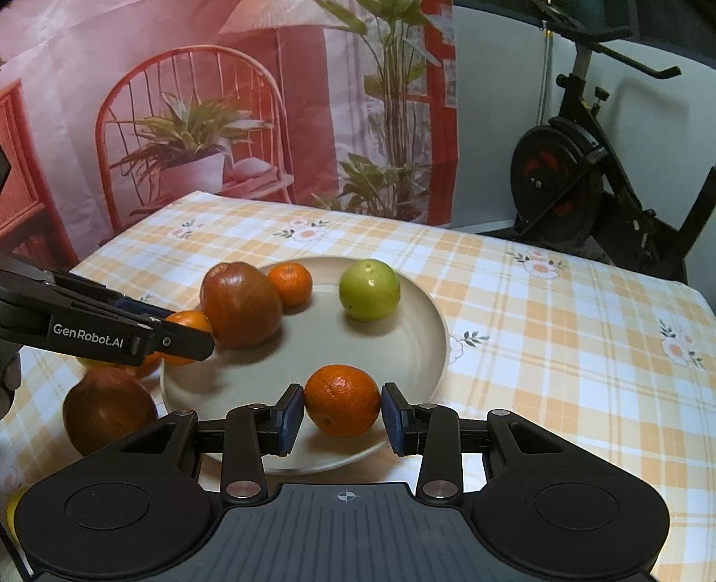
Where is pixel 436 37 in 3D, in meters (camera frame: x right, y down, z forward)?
(0.246, -0.723, 0.628)

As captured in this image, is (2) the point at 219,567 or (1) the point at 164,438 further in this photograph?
(1) the point at 164,438

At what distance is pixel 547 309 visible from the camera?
254mm

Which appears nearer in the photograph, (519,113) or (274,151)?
(274,151)

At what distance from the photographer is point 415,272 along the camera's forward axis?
0.312m

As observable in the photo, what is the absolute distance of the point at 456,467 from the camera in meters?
0.065

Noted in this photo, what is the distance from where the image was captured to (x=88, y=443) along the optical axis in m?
0.142

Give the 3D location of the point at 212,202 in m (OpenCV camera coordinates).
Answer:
(-0.230, -0.195, 0.538)

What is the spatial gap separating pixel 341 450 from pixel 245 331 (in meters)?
0.102

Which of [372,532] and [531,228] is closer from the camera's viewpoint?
[372,532]

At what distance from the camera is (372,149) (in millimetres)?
766

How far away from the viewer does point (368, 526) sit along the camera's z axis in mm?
49

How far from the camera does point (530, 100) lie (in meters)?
1.073

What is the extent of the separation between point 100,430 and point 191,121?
62.7cm

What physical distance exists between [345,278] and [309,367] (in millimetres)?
70

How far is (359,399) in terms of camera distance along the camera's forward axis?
13.6cm

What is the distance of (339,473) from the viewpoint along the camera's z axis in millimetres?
170

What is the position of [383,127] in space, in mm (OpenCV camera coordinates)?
(102, -464, 740)

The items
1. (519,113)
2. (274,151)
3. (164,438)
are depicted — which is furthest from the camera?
(519,113)

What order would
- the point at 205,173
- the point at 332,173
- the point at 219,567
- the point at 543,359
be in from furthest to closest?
1. the point at 332,173
2. the point at 205,173
3. the point at 543,359
4. the point at 219,567

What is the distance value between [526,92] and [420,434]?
1574mm

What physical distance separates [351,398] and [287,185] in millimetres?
698

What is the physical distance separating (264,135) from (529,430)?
73.1 centimetres
